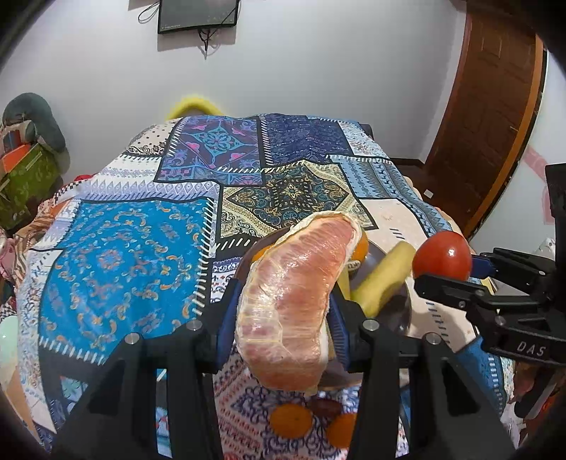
What's the distance from my viewpoint to the red tomato located at (445, 254)? Reply in plain English.

113 mm or so.

Width across the peeled pink pomelo segment located at (282, 339), please. Reply in plain English.

My estimate is 40 mm.

In the actual world, the peeled pink pomelo segment located at (282, 339) is how far from the red tomato located at (445, 254)? Reply in plain English.

Best guess: 114 mm.

